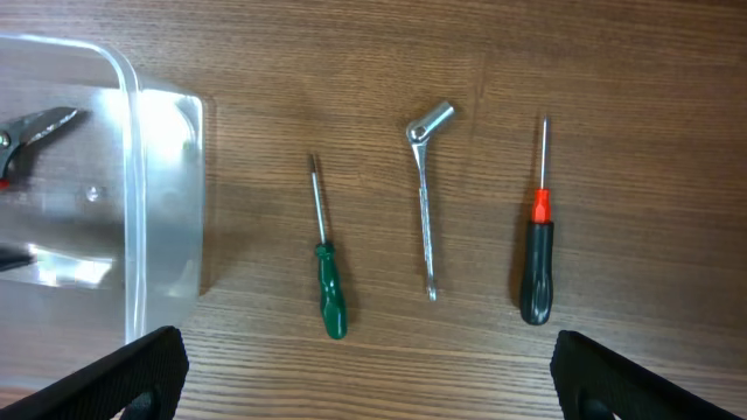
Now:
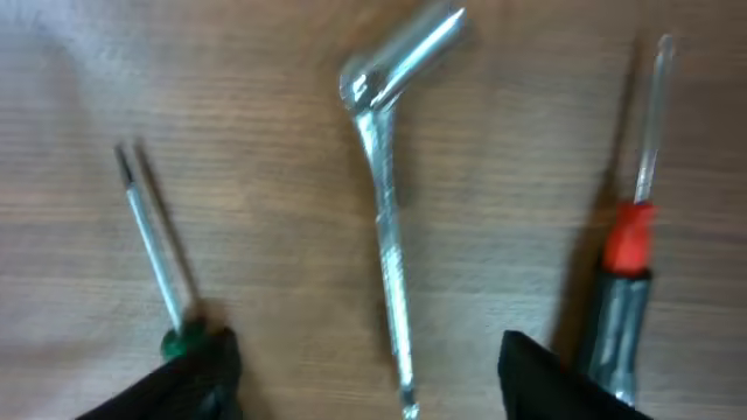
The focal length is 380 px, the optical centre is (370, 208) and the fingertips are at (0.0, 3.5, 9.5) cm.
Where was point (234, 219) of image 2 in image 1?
[353, 190]
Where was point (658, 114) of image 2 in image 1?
[551, 148]
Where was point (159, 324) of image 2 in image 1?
[311, 242]
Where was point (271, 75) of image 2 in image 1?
[377, 127]
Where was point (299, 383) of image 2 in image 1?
[374, 282]
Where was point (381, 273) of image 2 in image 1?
[421, 219]
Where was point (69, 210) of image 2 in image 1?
[282, 182]
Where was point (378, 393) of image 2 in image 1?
[416, 292]
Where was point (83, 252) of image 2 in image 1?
[284, 203]
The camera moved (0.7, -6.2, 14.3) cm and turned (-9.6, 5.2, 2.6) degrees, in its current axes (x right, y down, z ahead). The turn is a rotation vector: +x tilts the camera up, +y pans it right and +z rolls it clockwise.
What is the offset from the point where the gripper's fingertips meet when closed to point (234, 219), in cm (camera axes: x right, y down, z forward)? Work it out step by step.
Same point in image 1: (353, 190)
Lens distortion: small
Corrected for the turn = (353, 190) rotated by (9.6, -5.2, -2.6) degrees = (315, 126)
Parallax in y = 126 − 219 = -93 px
Pixels from centre = 126 − 208 = -82 px
Depth = (focal length × move down − pixels from centre × move ahead) ÷ parallax = (380 × (-6.2) − (-82) × 14.3) ÷ (-93) = (-2356 − (-1172.6)) ÷ (-93) = -1183.4 ÷ (-93) = 12.7 cm
Right of the camera = (x − centre x) × depth ÷ focal length = (234 − 370) × 12.7 ÷ 380 = -4.5 cm
Down from the camera = (y − centre y) × depth ÷ focal length = (219 − 208) × 12.7 ÷ 380 = 0.4 cm
From the fingertips = (right, down, depth) − fingertips = (-4.5, 0.4, 12.7) − (0.0, 3.5, 9.5) = (-4.5, -3.1, 3.2) cm
Would closing now pinch that exact spot? no
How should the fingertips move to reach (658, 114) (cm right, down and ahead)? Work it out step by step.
Same point in image 1: (551, 148)
Lens distortion: small
Corrected for the turn = (551, 148) rotated by (9.6, -5.2, -2.6) degrees = (513, 76)
Parallax in x = 513 − 658 = -145 px
Pixels from centre = 513 − 370 = 143 px
Depth = (focal length × move right − pixels from centre × move ahead) ÷ parallax = (380 × 0.7 − 143 × 14.3) ÷ (-145) = (266 − 2044.9) ÷ (-145) = -1778.9 ÷ (-145) = 12.3 cm
Right of the camera ≈ 9.5 cm
Down from the camera ≈ -3.1 cm
From the fingertips = (right, down, depth) − fingertips = (9.5, -3.1, 12.3) − (0.0, 3.5, 9.5) = (9.5, -6.6, 2.8) cm
Would closing now pinch that exact spot? no
